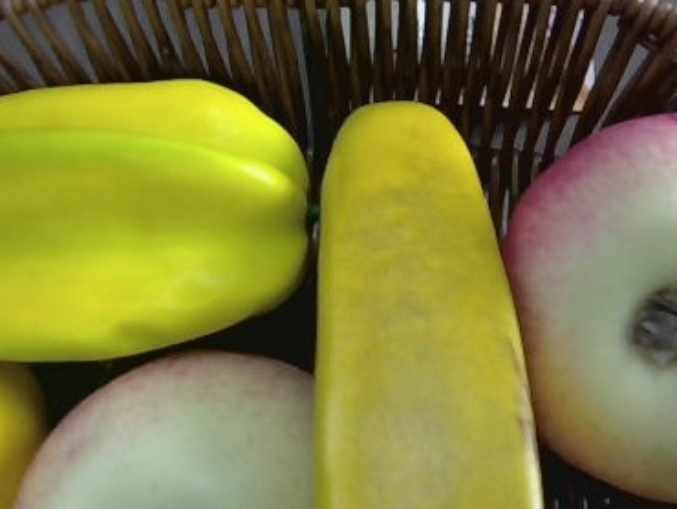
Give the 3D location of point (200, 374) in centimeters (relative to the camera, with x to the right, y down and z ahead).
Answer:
(-2.6, 2.2, 16.1)

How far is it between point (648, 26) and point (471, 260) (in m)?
0.091

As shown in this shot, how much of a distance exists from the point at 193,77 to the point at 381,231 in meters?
0.098

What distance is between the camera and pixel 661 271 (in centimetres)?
14.8

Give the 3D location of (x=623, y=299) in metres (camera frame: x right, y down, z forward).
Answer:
(0.052, 0.008, 0.150)

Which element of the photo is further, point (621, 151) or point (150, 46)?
point (150, 46)

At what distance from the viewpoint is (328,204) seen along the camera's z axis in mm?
164

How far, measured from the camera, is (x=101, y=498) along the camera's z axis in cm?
15.2

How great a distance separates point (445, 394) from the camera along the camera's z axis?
12.8cm

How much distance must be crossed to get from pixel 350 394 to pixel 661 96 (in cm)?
12.2

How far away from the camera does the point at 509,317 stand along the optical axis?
0.451ft

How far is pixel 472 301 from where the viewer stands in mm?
138

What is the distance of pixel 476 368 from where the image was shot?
0.130m

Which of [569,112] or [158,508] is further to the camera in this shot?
[569,112]

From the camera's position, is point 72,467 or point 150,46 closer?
point 72,467

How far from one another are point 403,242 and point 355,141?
0.109ft

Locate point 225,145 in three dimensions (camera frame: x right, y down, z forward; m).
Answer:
(-0.024, -0.023, 0.184)

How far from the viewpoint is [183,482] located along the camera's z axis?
5.83 inches

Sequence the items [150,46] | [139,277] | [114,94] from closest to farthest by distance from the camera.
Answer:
[139,277] < [114,94] < [150,46]

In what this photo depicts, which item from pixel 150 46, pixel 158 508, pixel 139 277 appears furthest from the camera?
pixel 150 46

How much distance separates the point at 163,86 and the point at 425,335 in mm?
99

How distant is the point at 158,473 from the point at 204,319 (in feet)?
0.126

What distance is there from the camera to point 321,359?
0.458ft
